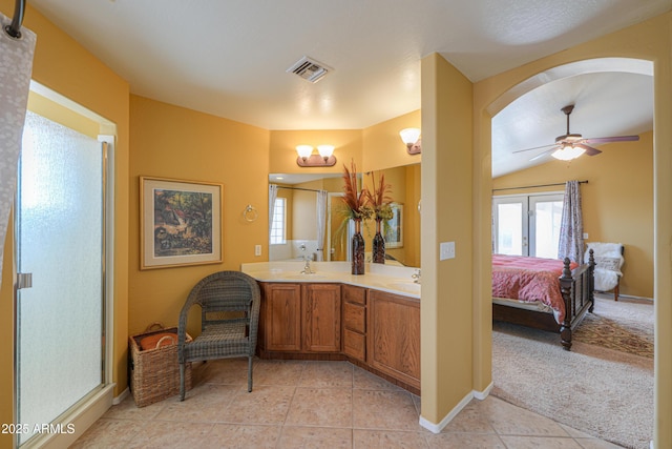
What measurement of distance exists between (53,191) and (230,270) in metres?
1.49

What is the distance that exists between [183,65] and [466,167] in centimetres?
223

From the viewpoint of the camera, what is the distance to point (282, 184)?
3254 millimetres

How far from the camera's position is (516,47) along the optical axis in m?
1.75

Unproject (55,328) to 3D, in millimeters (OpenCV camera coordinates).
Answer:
(-1781, 659, 1741)

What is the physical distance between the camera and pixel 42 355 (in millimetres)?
1647

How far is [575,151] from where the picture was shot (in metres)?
3.60

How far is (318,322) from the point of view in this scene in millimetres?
2701

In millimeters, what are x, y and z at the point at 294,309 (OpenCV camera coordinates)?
(-410, 841, 2717)

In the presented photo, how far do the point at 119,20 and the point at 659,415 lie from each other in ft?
11.9

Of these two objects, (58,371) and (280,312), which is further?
(280,312)

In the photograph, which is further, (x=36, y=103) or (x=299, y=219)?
(x=299, y=219)

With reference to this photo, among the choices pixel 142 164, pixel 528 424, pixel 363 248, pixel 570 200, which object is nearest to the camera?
pixel 528 424

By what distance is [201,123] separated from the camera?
2764 millimetres

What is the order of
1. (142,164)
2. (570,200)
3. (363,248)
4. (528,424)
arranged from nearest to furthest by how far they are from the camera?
1. (528,424)
2. (142,164)
3. (363,248)
4. (570,200)

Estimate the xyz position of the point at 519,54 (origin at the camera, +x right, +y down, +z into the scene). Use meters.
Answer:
(1.21, -1.12, 1.81)

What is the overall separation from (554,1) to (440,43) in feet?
1.85

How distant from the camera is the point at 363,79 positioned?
7.02 ft

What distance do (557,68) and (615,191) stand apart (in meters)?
5.34

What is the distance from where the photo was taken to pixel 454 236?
6.49 ft

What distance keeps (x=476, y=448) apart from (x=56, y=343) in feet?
8.89

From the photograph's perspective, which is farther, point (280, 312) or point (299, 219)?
point (299, 219)

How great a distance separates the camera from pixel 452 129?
1.95 m
